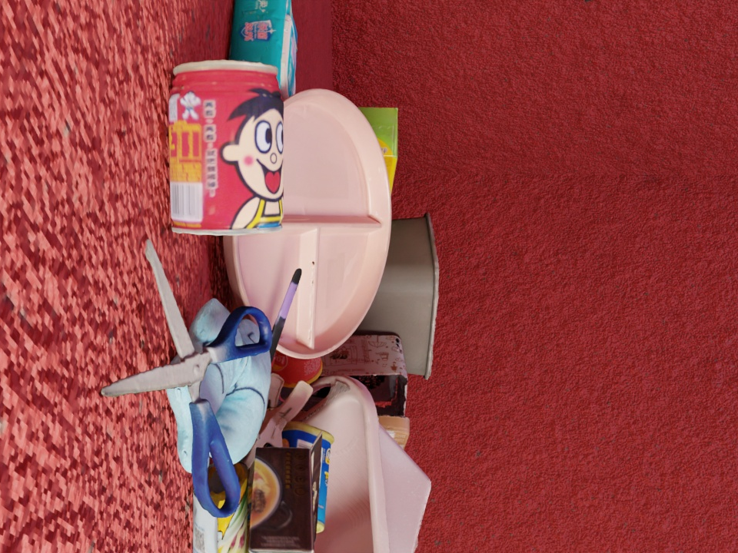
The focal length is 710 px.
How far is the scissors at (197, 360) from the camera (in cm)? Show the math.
Edges: (146, 240), (227, 516)
Physical size parallel to the image plane ≈ 15.7 cm
Size in the image = sqrt((227 - 146)^2 + (516 - 240)^2) = 288 px
Depth = focal length * physical size / size in the image = 710 * 15.7 / 288 = 38.7 cm
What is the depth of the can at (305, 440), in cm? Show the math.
Edges: (327, 431), (315, 532)
Physical size parallel to the image plane ≈ 9.2 cm
Size in the image = sqrt((327 - 315)^2 + (532 - 431)^2) = 102 px
Depth = focal length * physical size / size in the image = 710 * 9.2 / 102 = 64.0 cm
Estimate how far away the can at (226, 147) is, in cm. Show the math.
Edges: (226, 59), (226, 234)
Physical size parallel to the image plane ≈ 10.1 cm
Size in the image = 234 - 59 = 175 px
Depth = focal length * physical size / size in the image = 710 * 10.1 / 175 = 41.0 cm
